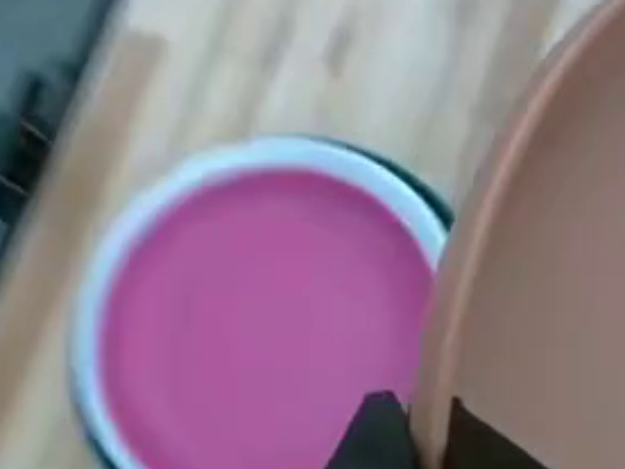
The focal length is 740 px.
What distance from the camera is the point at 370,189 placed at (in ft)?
1.40

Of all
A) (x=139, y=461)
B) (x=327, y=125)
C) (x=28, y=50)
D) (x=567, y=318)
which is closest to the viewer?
(x=567, y=318)

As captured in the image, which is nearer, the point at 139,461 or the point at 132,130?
the point at 139,461

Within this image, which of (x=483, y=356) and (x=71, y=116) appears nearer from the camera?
(x=483, y=356)

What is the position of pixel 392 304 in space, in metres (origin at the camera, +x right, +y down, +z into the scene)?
(0.046, 0.040, 0.412)

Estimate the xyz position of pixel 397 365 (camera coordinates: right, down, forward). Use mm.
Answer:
(48, 74, 403)

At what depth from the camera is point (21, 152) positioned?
526 mm

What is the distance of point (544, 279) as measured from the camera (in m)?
0.12

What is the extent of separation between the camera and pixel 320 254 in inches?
16.92

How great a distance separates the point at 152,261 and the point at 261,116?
0.15m

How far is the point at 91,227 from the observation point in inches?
21.02

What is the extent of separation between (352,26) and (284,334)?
0.781 feet

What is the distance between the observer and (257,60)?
545 millimetres

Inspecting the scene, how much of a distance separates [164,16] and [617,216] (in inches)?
19.80

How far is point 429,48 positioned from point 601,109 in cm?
40.5

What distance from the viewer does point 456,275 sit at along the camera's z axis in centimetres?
9.6

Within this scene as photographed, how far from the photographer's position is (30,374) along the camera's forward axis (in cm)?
50.8

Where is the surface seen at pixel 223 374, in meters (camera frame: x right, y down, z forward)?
(-0.051, 0.081, 0.418)

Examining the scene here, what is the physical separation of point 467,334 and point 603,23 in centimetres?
5.3

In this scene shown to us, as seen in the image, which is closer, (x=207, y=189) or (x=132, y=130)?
(x=207, y=189)

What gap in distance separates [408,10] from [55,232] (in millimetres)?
297

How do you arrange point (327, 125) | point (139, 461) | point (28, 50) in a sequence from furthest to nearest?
point (28, 50)
point (327, 125)
point (139, 461)

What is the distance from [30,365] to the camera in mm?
510
